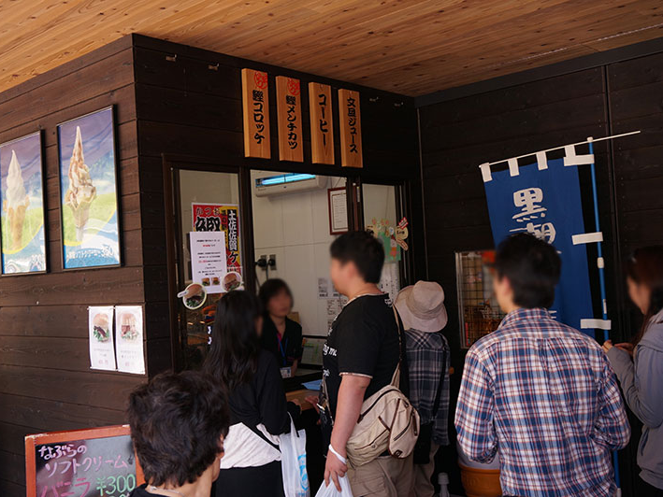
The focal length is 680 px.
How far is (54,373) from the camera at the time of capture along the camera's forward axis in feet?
12.8

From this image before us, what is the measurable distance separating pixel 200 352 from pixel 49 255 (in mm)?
1102

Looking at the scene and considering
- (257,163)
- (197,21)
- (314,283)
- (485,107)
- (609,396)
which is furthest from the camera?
(314,283)

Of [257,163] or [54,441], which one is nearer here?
[54,441]

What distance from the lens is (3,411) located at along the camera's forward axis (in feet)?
14.5

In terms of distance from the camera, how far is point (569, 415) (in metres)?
1.94

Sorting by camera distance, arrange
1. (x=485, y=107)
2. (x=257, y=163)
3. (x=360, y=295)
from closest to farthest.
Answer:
(x=360, y=295) < (x=257, y=163) < (x=485, y=107)

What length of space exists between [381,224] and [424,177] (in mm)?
521

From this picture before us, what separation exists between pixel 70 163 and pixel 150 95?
2.20ft

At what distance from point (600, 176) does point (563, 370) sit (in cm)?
245

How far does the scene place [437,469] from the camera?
4.62 metres

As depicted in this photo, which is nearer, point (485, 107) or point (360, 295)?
point (360, 295)

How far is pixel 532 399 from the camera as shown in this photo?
1926 millimetres

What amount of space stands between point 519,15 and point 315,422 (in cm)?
240

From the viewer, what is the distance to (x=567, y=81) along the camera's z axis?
13.7 ft

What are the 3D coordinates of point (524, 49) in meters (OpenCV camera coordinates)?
(1.10, -1.15, 3.94)

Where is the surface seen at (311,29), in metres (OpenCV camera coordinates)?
(-0.10, -1.09, 3.40)

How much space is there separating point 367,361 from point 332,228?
2.56 meters

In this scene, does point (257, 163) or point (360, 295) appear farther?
point (257, 163)

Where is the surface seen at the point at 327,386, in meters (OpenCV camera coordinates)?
(-0.02, 0.55, 2.71)

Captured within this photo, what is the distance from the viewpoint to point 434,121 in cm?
479

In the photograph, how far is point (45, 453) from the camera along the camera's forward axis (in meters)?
2.72

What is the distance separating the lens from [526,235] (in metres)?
2.02
